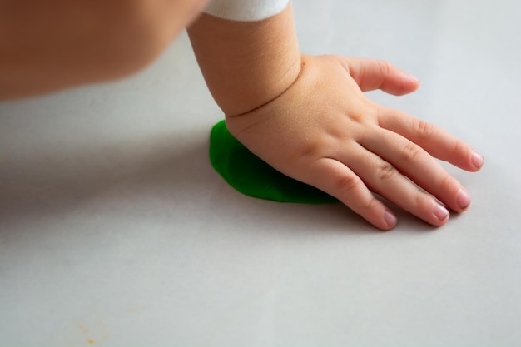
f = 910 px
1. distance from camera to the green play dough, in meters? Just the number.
0.409
